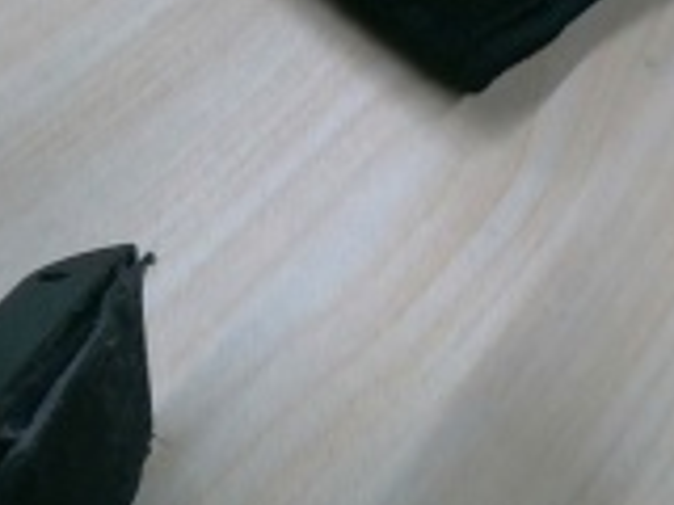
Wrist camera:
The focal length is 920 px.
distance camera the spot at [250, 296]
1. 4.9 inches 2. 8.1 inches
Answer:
1. 4.9 inches
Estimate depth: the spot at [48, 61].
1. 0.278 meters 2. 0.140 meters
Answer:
2. 0.140 meters
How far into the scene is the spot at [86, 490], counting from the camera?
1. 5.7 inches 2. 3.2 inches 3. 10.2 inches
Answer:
2. 3.2 inches
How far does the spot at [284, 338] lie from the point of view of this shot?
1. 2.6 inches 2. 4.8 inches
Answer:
2. 4.8 inches
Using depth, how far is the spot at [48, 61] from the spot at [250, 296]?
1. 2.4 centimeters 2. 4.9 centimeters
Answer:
2. 4.9 centimeters
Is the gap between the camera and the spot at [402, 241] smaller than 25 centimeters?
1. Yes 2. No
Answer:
1. Yes
